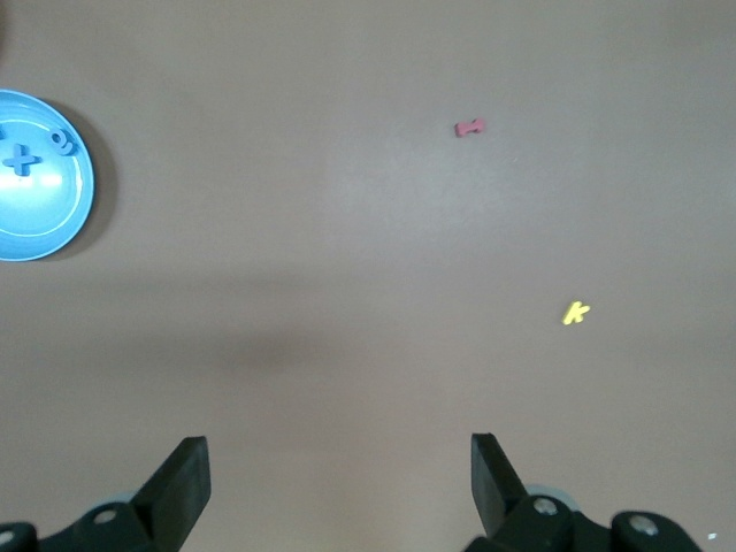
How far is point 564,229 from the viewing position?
1.880 feet

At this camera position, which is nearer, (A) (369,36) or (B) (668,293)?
(A) (369,36)

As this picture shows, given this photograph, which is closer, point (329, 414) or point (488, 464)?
point (488, 464)

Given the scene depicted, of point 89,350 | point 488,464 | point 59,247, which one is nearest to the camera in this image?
point 488,464

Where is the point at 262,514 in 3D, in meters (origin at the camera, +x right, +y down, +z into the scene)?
(-0.152, 0.333, 0.621)

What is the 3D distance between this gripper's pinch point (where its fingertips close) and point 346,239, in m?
0.420

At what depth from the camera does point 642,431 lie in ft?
2.015

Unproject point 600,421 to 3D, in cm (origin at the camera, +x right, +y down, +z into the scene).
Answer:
(31.8, 19.9, 61.1)

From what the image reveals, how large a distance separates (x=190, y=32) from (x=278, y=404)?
476 millimetres

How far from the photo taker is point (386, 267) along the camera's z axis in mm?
576

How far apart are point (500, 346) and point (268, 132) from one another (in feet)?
1.335

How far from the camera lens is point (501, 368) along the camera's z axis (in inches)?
23.61

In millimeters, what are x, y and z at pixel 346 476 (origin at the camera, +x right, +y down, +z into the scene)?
(-34, 276, 615)

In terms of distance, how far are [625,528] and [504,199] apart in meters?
0.509

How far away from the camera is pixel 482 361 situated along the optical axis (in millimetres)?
598

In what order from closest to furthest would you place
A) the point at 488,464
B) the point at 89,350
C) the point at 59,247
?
the point at 488,464, the point at 59,247, the point at 89,350

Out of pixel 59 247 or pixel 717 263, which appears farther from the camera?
pixel 717 263

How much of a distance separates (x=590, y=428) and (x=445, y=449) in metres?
0.203

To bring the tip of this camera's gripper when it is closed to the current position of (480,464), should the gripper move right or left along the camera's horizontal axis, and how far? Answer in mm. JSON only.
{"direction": "right", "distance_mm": 44}

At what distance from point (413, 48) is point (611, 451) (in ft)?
1.964

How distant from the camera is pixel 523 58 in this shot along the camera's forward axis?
1.768 feet

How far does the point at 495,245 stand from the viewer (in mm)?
575

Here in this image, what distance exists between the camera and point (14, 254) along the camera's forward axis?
1.742 feet

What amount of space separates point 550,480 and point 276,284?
468mm

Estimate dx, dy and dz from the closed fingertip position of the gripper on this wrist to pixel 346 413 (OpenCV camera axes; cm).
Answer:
(-2.2, 12.4, 43.9)

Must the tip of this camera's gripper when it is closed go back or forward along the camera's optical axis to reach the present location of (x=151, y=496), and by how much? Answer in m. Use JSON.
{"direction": "back", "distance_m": 0.049}

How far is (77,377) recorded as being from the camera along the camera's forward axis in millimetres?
580
